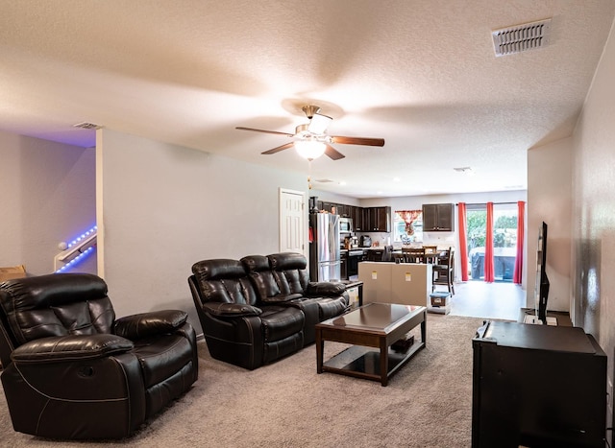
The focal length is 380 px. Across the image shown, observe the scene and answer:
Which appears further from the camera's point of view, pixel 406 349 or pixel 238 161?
pixel 238 161

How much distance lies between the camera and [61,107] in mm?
3299

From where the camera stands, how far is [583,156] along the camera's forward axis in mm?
3363

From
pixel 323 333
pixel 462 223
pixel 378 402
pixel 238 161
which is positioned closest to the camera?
pixel 378 402

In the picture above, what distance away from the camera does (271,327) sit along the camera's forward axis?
3.75 meters

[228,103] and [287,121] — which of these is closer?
[228,103]

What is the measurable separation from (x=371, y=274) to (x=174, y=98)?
13.7 feet

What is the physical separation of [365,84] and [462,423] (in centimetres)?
247

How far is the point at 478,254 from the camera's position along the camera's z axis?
10258 millimetres

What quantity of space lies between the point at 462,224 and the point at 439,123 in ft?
23.6

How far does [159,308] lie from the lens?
4.45 meters

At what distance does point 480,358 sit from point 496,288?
802 cm

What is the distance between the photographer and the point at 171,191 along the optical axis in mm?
4633

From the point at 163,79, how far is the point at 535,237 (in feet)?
15.1

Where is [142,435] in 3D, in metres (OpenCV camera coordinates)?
(-1.08, 1.38, 2.50)

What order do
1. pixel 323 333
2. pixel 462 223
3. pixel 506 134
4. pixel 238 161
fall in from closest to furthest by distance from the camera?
pixel 323 333
pixel 506 134
pixel 238 161
pixel 462 223

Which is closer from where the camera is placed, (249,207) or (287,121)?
(287,121)

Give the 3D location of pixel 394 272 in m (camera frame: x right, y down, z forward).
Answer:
(1.37, 0.77, 6.04)

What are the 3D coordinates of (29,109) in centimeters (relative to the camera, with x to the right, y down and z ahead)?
(-243, -100, 334)

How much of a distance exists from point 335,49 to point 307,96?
32.6 inches

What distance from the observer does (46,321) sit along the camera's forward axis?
2.74 meters

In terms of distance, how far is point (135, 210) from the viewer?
4219 mm

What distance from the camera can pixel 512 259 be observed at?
987 centimetres
